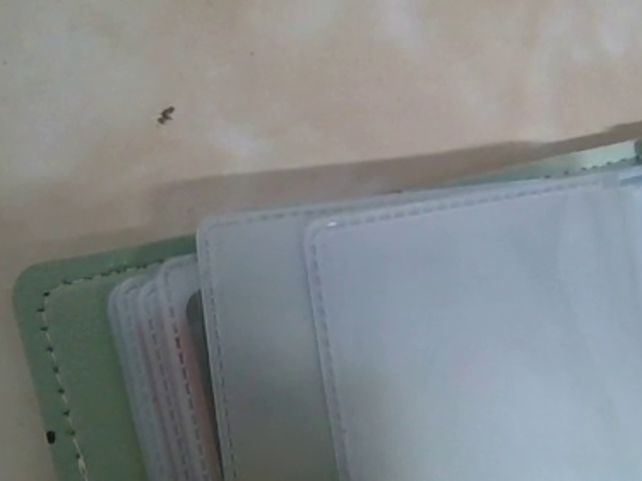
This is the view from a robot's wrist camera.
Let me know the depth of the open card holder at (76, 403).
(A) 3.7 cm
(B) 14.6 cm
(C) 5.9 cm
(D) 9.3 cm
D
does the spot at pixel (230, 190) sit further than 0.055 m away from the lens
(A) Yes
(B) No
A
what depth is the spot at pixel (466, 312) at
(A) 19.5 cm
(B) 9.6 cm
B
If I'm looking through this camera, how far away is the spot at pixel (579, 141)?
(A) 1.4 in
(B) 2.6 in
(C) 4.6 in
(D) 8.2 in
C
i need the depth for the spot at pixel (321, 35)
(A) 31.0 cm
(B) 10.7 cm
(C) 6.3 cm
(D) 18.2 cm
B
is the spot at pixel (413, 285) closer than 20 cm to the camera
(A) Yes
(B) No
A
